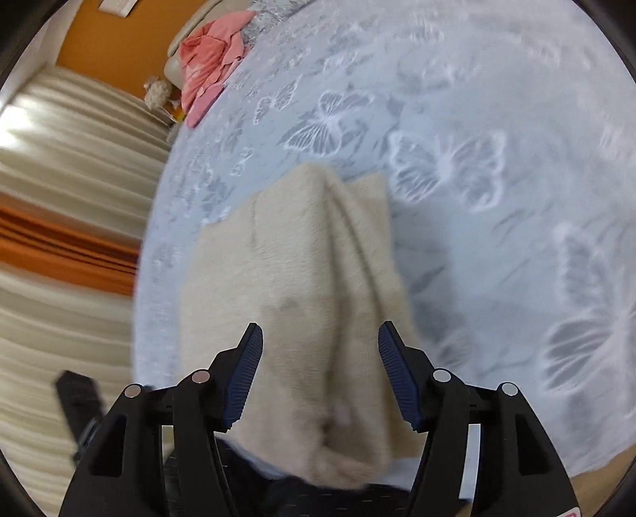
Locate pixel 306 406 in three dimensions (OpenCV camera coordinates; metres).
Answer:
(-0.009, 0.092, 0.145)

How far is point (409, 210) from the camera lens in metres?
0.19

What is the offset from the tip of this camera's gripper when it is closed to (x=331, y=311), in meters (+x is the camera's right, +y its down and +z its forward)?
(0.006, -0.009, 0.024)

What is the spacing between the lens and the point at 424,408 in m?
0.06

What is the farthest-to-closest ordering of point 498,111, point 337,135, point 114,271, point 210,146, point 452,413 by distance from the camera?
point 114,271
point 210,146
point 337,135
point 498,111
point 452,413

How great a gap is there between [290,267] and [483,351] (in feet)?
0.47

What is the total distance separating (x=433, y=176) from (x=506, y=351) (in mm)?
145

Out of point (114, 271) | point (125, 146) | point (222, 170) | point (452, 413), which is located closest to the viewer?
point (452, 413)

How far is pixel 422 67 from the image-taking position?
8.00 inches

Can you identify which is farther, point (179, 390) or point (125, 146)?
point (125, 146)

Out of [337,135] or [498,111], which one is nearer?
[498,111]

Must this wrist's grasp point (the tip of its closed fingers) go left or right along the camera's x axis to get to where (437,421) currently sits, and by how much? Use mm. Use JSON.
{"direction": "right", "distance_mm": 32}

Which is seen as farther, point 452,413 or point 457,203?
point 457,203

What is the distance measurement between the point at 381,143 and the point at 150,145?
7.116 ft

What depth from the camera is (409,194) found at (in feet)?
0.62

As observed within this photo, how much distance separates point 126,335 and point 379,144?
1.60m

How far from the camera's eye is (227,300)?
0.21 metres

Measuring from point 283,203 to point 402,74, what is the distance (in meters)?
0.23

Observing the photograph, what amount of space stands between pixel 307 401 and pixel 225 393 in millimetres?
93

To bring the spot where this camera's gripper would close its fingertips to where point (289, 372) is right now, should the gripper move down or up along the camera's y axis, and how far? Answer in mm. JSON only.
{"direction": "down", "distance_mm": 34}

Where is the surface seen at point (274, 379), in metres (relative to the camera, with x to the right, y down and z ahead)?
(-0.032, 0.079, 0.160)

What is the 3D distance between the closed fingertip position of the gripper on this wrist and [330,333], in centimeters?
2.2

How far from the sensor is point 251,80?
1.882 feet

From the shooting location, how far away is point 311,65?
0.36m

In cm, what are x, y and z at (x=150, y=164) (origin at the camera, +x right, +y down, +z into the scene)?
(-135.6, -82.7, 149.6)

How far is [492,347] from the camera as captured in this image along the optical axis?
0.410 feet

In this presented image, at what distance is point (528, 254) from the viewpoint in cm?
12.1
